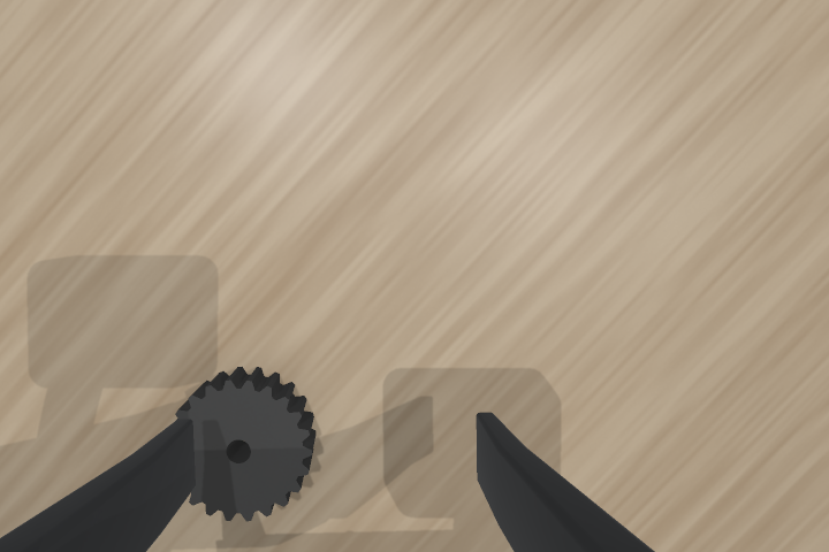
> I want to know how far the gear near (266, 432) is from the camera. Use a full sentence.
Looking through the camera, the gear near (266, 432) is about 16.7 cm away.
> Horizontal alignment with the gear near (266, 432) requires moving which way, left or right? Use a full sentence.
Relative to the gripper, the gear near (266, 432) is on the left.
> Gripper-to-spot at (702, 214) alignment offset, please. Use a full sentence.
For a straight-on approach to the spot at (702, 214), shift the end effector 11.3 cm to the right and 6.3 cm up.
